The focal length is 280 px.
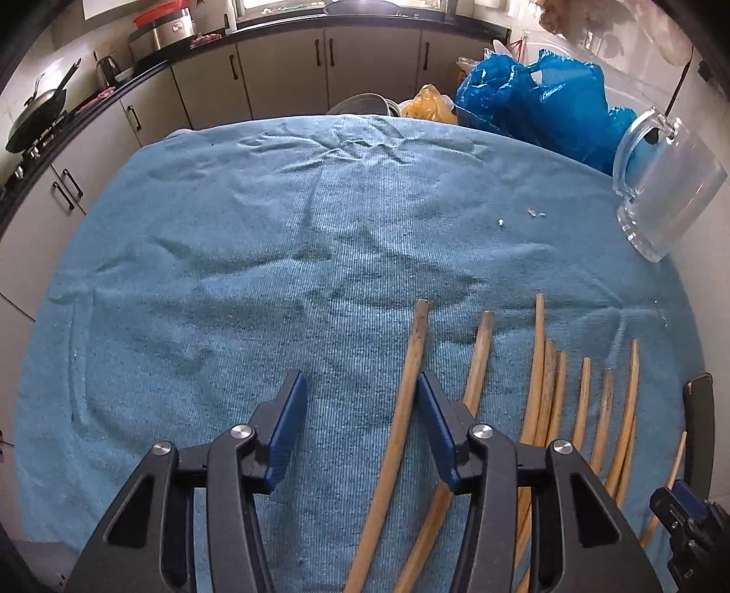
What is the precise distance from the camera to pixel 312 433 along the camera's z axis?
0.11 meters

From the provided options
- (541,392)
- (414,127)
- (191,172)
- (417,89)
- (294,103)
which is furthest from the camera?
(294,103)

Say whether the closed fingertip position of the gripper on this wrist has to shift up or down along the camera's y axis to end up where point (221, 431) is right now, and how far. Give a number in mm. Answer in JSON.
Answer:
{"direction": "down", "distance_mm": 25}

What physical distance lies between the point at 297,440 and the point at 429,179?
191 mm

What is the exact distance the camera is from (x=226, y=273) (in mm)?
151

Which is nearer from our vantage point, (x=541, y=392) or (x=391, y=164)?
(x=541, y=392)

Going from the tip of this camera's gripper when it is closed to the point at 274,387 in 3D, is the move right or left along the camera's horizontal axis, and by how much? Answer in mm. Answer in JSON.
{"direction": "left", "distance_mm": 41}

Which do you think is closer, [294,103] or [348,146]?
[348,146]

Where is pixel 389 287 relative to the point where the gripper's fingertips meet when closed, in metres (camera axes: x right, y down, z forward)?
(0.015, -0.044, 0.017)

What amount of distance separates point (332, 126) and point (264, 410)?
0.820ft

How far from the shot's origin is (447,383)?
12.5 cm

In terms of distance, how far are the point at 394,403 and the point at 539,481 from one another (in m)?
0.07

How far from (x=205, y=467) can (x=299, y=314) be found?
90mm

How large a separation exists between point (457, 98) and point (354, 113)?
231mm

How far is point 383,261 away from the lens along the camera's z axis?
155 millimetres

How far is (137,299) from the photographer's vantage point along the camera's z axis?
0.14 m

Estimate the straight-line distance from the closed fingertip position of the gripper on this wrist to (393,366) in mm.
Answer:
16

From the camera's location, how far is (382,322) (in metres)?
0.14

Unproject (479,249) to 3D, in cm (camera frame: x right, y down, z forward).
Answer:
(7.3, -3.4, 16.2)

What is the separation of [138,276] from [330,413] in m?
0.16

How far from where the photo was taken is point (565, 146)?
1.059ft

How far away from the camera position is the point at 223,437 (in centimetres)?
6.9

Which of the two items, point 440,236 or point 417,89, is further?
point 417,89

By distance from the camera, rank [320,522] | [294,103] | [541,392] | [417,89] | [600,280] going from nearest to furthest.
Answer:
[320,522] < [541,392] < [600,280] < [417,89] < [294,103]

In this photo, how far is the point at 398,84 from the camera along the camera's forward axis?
2.874ft

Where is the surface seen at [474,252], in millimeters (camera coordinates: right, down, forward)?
(68, -32, 161)

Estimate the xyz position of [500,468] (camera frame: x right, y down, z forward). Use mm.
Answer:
(36, 43, 58)
